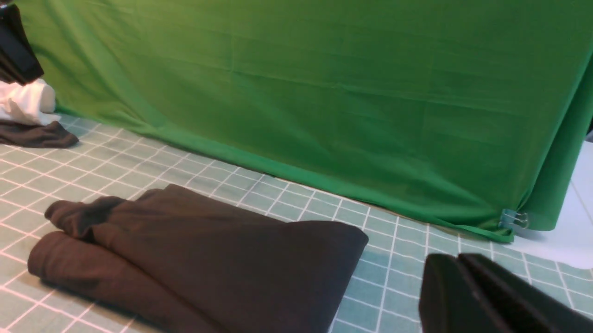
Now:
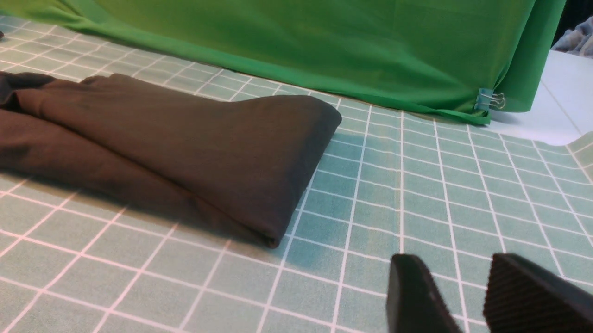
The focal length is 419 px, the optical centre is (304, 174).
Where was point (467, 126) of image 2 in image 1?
[490, 244]
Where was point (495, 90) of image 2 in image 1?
[519, 211]
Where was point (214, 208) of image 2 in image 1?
out of view
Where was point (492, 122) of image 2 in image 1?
[515, 238]
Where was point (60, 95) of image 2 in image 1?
[126, 221]
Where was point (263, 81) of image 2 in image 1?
[299, 187]
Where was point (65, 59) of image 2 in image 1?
[128, 165]
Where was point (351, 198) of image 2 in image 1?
[373, 331]
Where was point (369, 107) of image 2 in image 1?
[397, 218]
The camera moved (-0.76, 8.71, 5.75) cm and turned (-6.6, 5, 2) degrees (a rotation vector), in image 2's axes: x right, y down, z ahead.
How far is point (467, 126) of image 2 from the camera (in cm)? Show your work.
Same point in image 1: (490, 244)
Lens distortion: small
With the camera's turn undone = (490, 244) rotated by (6.6, -5, -2) degrees = (447, 188)
Shift in y = 188 - 126 = 62 px
Pixels from centre = 188 - 174 = 14 px
Depth = (focal length * move down - pixels from centre * move ahead) / shift = (419 * 8.71 - 14 * 5.75) / 62 = (3649.49 - 80.5) / 62 = 3568.99 / 62 = 57.6 cm
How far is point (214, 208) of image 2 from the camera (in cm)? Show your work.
Same point in image 1: out of view, so can't triangulate
Depth by eye ~ 32.3 cm
